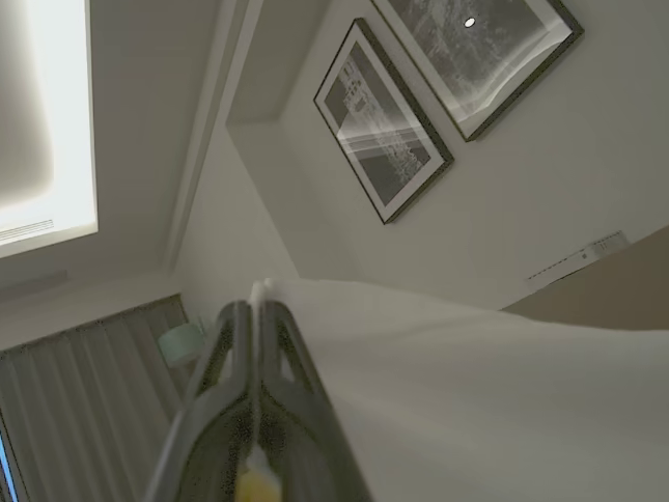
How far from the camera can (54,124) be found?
88.45 inches

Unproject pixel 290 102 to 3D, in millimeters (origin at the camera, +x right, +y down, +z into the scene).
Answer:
(-198, -662, 2276)

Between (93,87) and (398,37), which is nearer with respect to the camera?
(398,37)

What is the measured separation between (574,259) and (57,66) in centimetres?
202.7

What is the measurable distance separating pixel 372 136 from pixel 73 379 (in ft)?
8.788

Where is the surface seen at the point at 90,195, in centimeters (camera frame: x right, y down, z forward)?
(-132.6, -31.0, 261.2)

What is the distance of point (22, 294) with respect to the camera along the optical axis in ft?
10.236

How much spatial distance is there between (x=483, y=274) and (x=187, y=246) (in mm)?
2133

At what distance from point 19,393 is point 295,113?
8.454 feet

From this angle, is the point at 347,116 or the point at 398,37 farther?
the point at 347,116

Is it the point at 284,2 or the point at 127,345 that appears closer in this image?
the point at 284,2

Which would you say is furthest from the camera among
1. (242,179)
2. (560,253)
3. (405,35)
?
(242,179)

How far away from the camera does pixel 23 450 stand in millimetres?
2901

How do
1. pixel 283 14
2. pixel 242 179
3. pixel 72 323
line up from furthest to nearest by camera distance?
pixel 72 323, pixel 242 179, pixel 283 14

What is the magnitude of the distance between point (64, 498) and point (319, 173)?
2.576 m

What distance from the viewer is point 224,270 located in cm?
278.0

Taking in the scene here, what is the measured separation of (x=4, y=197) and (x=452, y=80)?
230.6cm

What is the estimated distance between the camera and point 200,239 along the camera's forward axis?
297.8 centimetres

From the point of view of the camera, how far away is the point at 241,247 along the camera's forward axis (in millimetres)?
2489

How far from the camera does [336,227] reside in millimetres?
2229

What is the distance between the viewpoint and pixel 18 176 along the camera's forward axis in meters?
2.420

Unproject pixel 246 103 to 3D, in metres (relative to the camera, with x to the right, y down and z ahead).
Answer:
(-0.383, -0.640, 2.184)

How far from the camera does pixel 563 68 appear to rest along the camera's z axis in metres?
1.287
